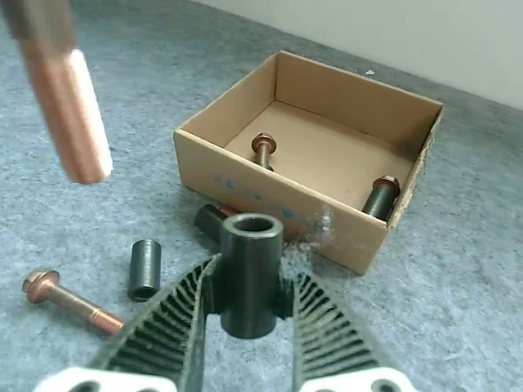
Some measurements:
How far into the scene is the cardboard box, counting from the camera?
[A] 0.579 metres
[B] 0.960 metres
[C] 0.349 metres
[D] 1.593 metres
C
